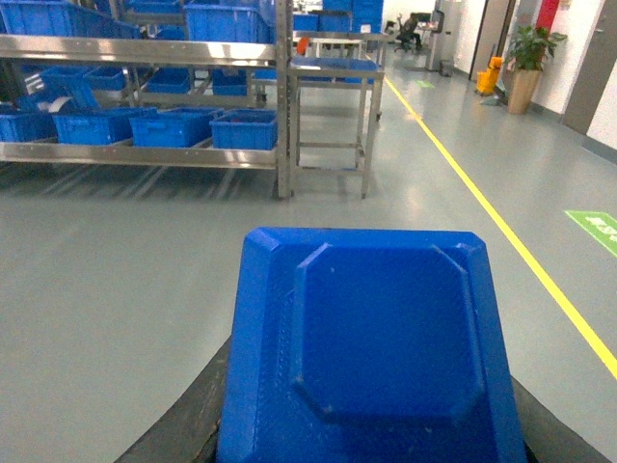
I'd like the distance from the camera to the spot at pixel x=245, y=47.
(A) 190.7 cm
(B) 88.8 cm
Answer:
A
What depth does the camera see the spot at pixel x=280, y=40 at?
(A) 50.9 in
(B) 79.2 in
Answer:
B
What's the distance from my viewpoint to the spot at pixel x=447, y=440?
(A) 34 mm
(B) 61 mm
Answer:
B
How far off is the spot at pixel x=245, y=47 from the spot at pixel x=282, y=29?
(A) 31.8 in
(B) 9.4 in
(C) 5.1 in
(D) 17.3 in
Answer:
B
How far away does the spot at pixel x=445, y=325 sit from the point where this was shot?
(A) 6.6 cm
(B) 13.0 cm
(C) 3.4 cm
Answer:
A
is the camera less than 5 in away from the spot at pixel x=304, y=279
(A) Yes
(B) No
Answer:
A
